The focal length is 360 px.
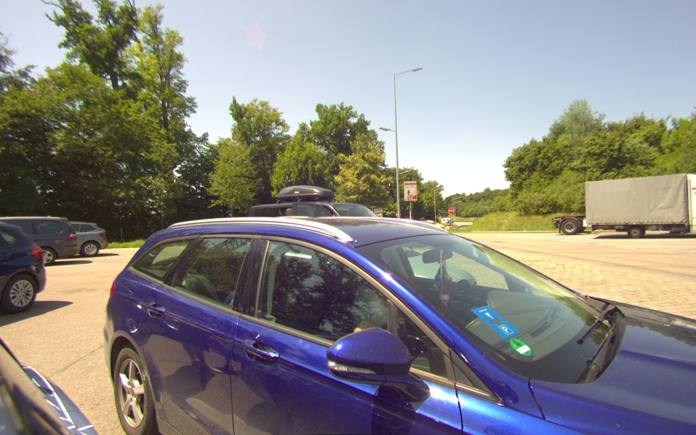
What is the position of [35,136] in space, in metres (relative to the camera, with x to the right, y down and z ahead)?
(-19.29, -4.87, 22.72)

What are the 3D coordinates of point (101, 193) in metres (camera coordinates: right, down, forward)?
(-16.63, -1.53, 24.92)

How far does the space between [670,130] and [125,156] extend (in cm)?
5257

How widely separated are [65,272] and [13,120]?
1746 centimetres

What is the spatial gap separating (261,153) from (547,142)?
37874 millimetres

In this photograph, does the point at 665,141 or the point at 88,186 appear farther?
the point at 665,141

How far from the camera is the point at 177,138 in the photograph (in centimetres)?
3651

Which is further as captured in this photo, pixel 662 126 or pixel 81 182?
pixel 662 126

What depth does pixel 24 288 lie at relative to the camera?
20.2 feet

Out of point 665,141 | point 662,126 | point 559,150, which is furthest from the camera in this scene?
point 559,150

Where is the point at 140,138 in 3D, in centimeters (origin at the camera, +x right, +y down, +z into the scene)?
(-1626, -606, 2909)

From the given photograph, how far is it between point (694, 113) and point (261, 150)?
4477 centimetres

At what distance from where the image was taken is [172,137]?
38996 mm

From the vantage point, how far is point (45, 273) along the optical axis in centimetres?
647

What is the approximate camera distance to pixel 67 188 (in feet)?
77.2

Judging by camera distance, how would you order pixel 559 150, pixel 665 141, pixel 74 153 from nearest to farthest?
1. pixel 74 153
2. pixel 665 141
3. pixel 559 150

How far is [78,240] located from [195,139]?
2989cm

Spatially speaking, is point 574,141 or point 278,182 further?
point 574,141

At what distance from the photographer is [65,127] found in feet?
86.6

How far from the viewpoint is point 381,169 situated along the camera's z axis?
80.7 ft

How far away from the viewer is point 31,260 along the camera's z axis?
6233 mm

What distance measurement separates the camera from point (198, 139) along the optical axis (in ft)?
143

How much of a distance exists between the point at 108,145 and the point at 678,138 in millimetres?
52088
